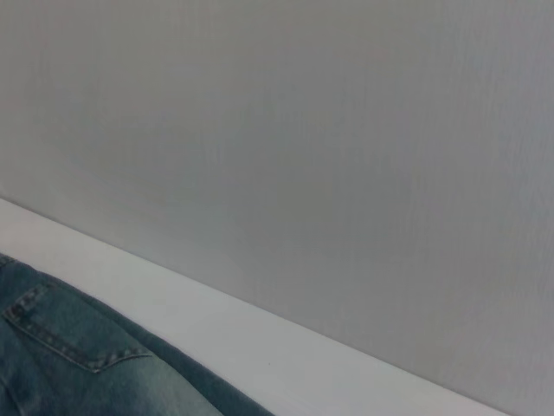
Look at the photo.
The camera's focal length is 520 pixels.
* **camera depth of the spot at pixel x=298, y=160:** 357 millimetres.
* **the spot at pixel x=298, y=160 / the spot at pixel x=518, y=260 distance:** 150 millimetres.
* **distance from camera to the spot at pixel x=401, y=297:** 359 millimetres.
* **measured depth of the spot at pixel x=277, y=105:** 348 millimetres.
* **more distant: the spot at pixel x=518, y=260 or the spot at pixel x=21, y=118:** The spot at pixel x=21, y=118.
